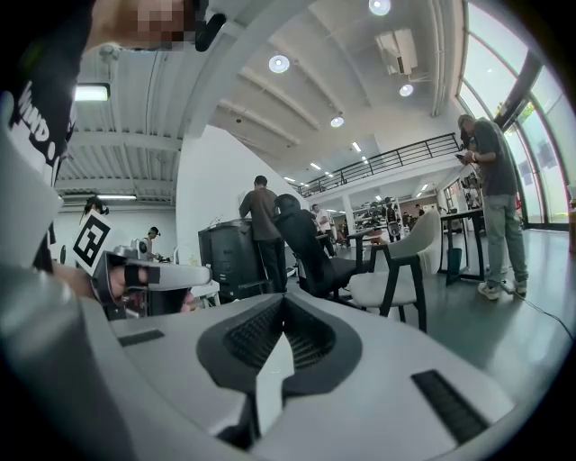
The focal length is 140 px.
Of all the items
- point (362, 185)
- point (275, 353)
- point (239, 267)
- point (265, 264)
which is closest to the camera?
point (275, 353)

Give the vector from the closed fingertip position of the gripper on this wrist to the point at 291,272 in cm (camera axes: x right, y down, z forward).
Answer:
(9.2, 80.0, 239.2)

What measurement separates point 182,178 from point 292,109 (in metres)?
5.35

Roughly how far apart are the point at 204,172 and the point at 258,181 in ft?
3.22

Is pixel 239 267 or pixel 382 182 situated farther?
pixel 382 182

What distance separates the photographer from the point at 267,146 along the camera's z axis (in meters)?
6.28

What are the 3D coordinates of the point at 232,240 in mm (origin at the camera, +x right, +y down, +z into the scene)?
(-571, 143, 1378)

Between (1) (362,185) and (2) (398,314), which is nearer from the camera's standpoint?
(2) (398,314)

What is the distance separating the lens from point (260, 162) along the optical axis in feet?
11.07

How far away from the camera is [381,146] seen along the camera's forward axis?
426.9 cm

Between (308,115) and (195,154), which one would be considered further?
(308,115)

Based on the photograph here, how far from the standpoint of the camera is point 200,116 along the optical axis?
3.943 ft

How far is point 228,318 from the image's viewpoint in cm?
6.3

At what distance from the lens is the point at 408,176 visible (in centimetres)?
365.9

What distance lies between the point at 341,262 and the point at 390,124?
19.828ft

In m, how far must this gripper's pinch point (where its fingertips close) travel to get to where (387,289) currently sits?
0.56

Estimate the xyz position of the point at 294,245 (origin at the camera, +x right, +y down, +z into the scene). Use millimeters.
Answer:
(59, 132, 987)

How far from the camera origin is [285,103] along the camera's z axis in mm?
4052

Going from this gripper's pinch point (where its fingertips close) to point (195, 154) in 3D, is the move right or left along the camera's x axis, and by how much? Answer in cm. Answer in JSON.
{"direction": "left", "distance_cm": 123.6}

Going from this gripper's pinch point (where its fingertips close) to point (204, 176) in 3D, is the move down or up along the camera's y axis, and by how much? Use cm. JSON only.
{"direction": "up", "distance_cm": 81.9}

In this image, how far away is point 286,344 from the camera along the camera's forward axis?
308 millimetres

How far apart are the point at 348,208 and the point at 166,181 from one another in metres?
6.19

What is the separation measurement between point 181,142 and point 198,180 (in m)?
0.92

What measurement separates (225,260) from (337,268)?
3.689 ft

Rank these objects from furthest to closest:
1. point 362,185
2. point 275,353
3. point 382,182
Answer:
point 362,185, point 382,182, point 275,353

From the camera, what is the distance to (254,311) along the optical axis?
0.253 ft

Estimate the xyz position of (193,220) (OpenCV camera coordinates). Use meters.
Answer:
(-1.158, -0.090, 1.509)
